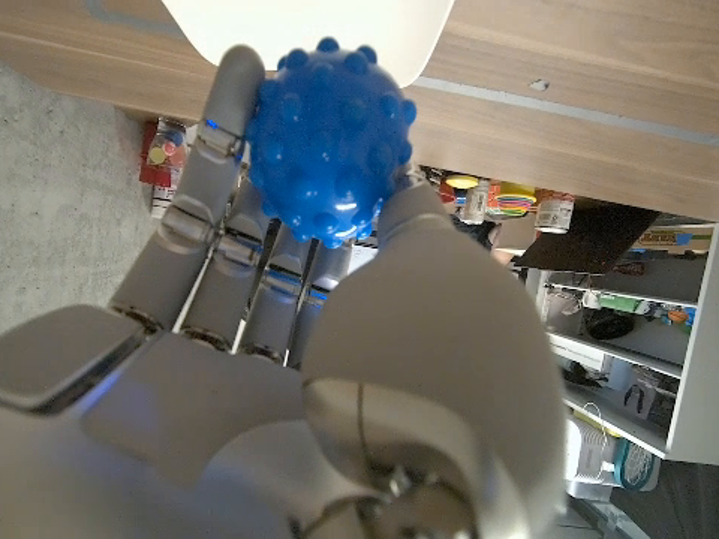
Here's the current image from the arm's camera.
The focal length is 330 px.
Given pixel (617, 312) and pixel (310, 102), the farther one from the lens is pixel (617, 312).
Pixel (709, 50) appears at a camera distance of 27.2 centimetres.
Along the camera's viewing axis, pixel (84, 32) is 32.0 centimetres out.
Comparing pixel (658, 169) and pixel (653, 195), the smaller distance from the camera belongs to pixel (658, 169).
